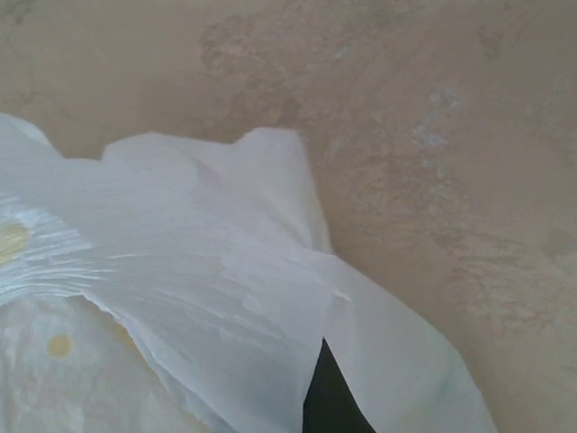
### Taking depth into account, what's the distance between the spot at (473, 239) and the spot at (167, 112)? Tell me briefly.
Around 33.9 cm, point to point.

### I'm trying to tell which is farther from the camera, the spot at (167, 112) or the spot at (437, 282). Answer in a sentence.
The spot at (167, 112) is further away.

### Is the distance from the camera to the spot at (444, 141) greater than the distance to the spot at (177, 8)? Reply YES or NO.
NO

### Tell me how far into the scene the spot at (361, 197) sits, measured from the camera. Answer in a sentence.
The camera is 36.9 cm from the spot at (361, 197).

### Depth to the spot at (536, 316), please. Answer in a sentence.
It's roughly 29.8 cm from the lens.

### Guess how far the spot at (473, 239) is from the lens. Tell me briefly.
Around 32.7 cm.

